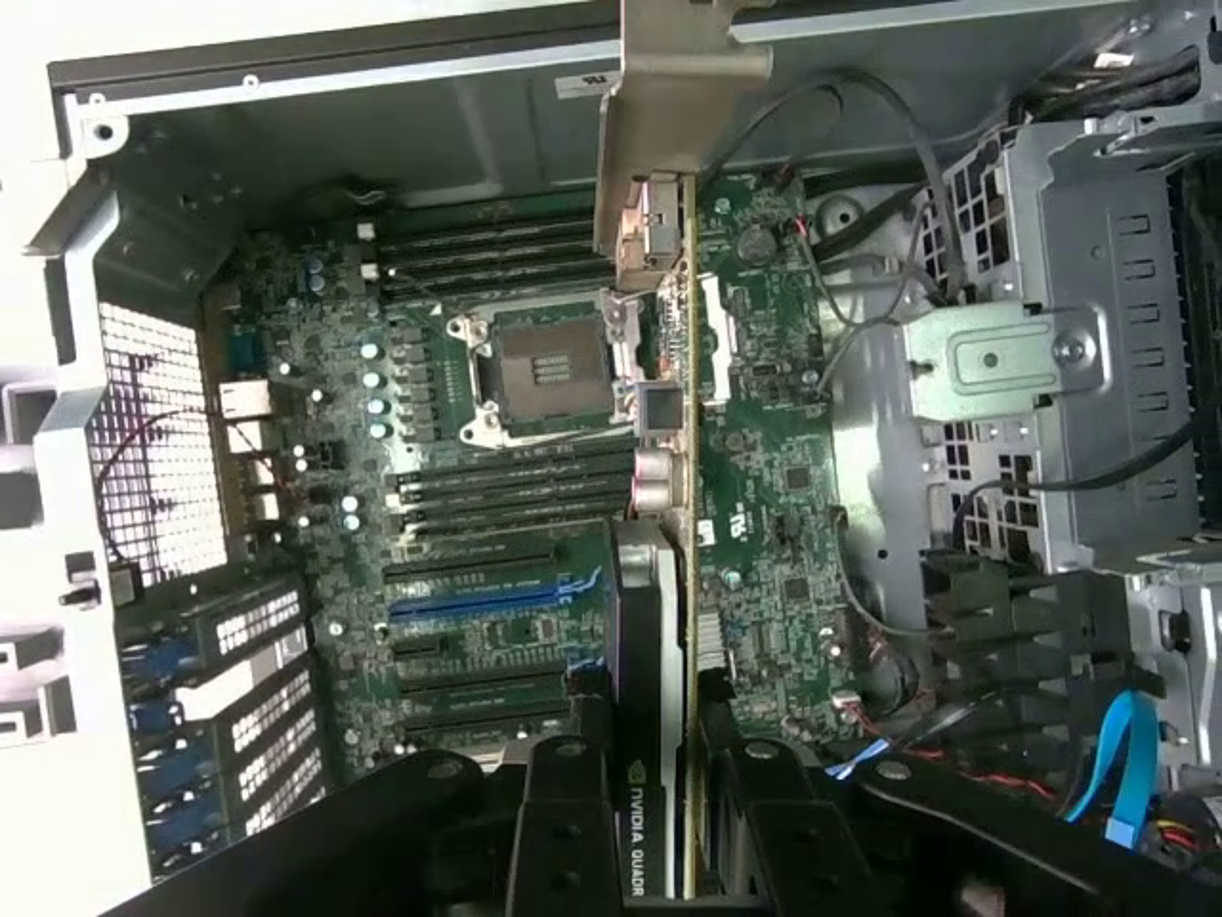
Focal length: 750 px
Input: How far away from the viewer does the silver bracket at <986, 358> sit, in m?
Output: 0.319 meters.
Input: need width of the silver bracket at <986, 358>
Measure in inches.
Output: 1.9 inches.
